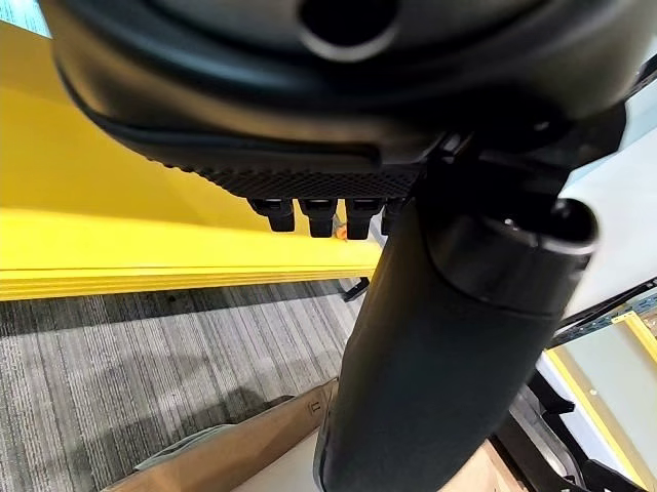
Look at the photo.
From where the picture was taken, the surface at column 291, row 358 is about 75.7 centimetres away.
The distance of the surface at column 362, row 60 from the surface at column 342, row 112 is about 0.9 centimetres.
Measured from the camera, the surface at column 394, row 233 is 7.6 centimetres away.
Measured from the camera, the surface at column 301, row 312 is 84.6 centimetres away.
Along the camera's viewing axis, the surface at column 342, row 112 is 5.5 centimetres out.
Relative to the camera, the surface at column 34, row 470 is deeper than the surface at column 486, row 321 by 28.8 centimetres.
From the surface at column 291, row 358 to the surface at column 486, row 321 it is 74.0 centimetres.
